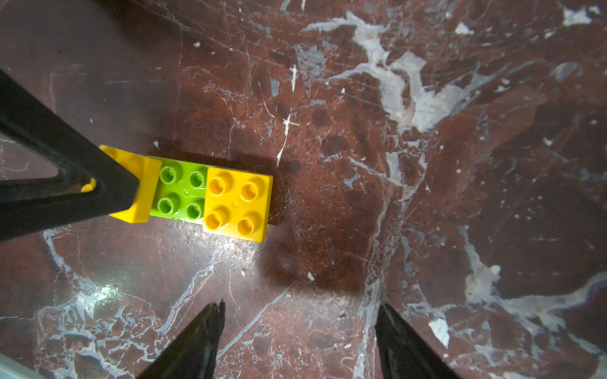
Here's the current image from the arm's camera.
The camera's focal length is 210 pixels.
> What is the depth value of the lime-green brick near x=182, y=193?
It's roughly 114 mm from the lens.
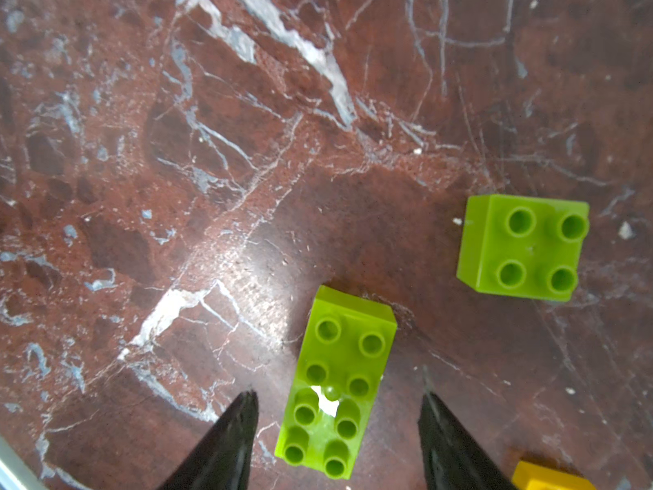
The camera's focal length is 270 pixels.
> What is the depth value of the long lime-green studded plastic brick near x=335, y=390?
It's roughly 104 mm from the lens.
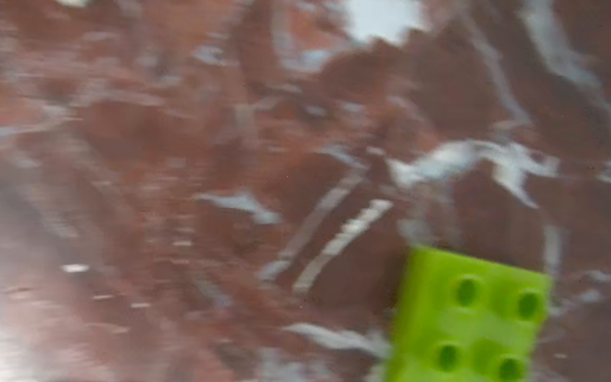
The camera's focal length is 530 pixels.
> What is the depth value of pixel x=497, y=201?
It's roughly 163 mm from the lens.
